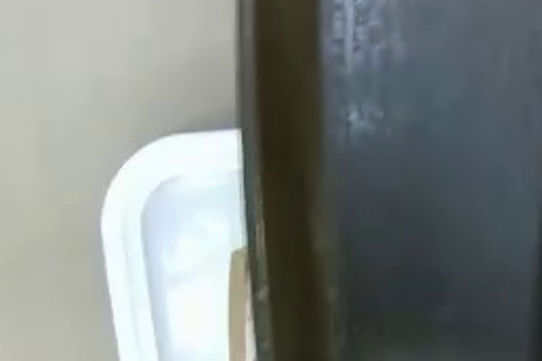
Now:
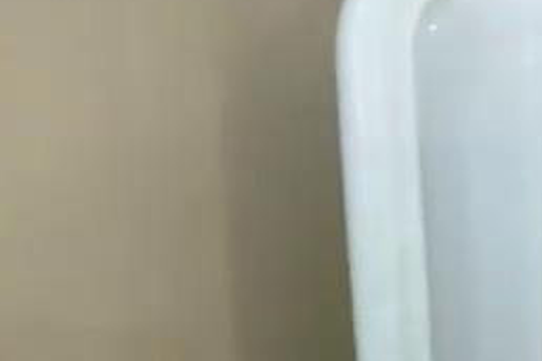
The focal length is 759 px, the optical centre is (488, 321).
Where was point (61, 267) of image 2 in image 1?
out of view
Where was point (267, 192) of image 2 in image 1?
[81, 290]
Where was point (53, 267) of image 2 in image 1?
out of view
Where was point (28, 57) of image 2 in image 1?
out of view
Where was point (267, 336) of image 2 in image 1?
out of view
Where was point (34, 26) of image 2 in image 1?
out of view
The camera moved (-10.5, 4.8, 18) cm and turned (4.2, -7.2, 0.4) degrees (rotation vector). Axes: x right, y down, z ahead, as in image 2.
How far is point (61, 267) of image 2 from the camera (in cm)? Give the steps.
Same point in image 1: out of view, so can't triangulate
Depth by eye ≈ 19.3 cm
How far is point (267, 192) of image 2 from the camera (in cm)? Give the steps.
Same point in image 1: (81, 290)
Lens distortion: too large to triangulate
Depth by eye ≈ 20.2 cm
